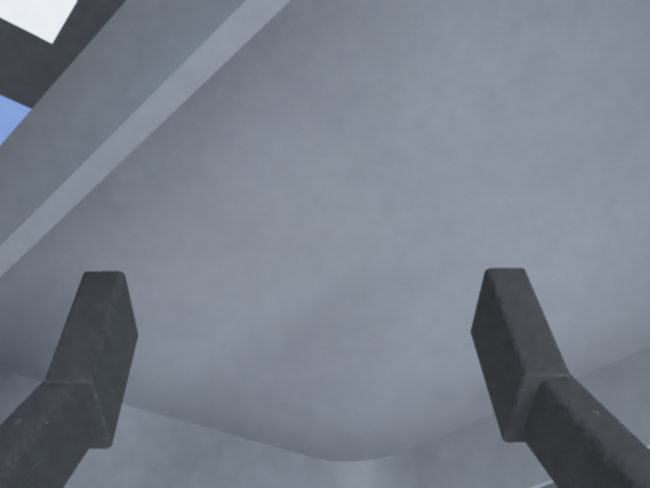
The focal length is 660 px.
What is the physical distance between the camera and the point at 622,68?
14.8 centimetres

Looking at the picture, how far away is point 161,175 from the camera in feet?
0.507

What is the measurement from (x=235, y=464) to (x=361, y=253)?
0.418 ft

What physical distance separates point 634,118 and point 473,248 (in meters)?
0.055

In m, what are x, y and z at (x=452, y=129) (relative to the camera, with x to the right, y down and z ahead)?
(0.030, -0.027, 0.155)

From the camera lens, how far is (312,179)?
0.162 metres

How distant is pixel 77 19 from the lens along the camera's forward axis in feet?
0.407

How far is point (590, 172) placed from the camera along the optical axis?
17.4 cm

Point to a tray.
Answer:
[341,237]

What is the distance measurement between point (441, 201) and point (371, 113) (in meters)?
0.039

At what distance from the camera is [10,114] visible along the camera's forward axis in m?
0.139

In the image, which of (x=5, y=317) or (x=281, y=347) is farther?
(x=281, y=347)

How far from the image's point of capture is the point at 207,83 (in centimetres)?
13.6

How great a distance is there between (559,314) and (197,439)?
0.145 m

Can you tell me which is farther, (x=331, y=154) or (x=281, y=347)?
(x=281, y=347)

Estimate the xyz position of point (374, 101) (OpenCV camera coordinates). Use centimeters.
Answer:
(1.1, -3.2, 14.6)

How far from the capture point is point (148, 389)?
0.773 ft

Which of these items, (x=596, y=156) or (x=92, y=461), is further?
(x=92, y=461)
